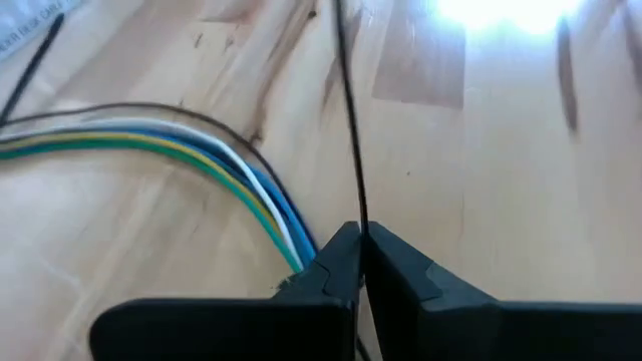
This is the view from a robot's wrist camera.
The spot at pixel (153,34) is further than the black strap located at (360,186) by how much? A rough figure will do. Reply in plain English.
Around 7 centimeters deeper.

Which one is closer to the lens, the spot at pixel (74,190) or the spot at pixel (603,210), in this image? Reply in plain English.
The spot at pixel (603,210) is nearer the lens.

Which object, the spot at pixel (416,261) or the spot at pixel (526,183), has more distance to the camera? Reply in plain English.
Looks like the spot at pixel (526,183).

